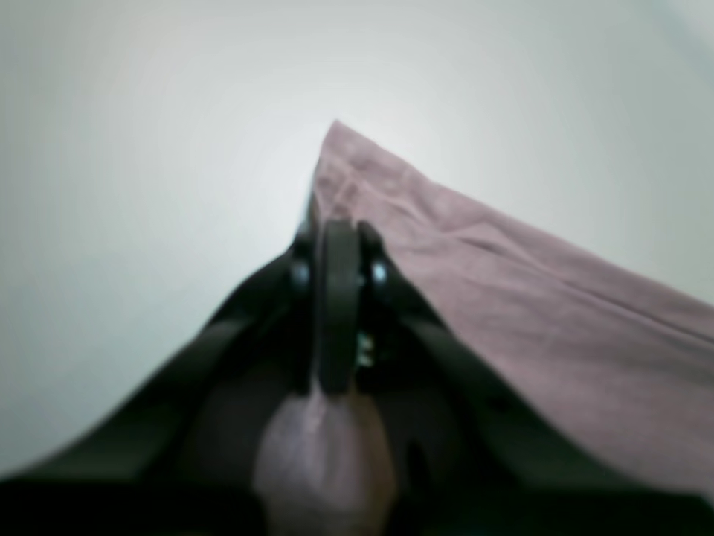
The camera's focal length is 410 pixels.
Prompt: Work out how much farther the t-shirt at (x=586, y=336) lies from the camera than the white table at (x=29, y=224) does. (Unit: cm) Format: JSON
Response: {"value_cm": 2}

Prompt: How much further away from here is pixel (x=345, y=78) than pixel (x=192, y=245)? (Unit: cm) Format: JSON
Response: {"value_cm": 3}

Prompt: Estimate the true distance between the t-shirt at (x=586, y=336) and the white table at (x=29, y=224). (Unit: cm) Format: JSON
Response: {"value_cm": 22}

